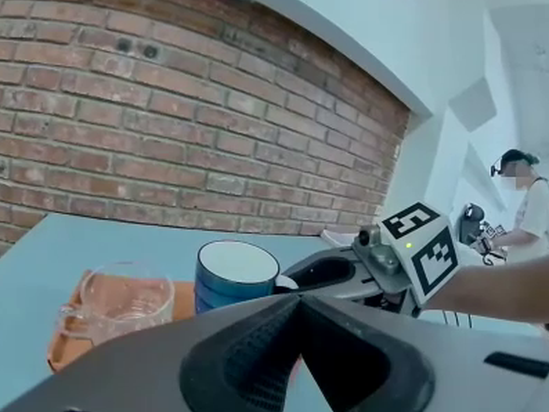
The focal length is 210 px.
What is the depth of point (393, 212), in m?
0.96
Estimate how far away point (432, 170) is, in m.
0.83
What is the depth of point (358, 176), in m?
0.86
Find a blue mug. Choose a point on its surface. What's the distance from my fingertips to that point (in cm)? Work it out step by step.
Where the fingertips would meet: pixel (308, 292), depth: about 11.0 cm
Blue mug: pixel (233, 273), depth: about 15.9 cm
Ahead = object depth - fingertip depth = 15.9 - 11.0 = 4.9 cm
Right of the fingertips: about -5.8 cm
Down from the fingertips: about 0.9 cm
Distance = sqrt(ahead^2 + right^2 + down^2) = sqrt(4.9^2 + (-5.8)^2 + 0.9^2) = 7.6 cm
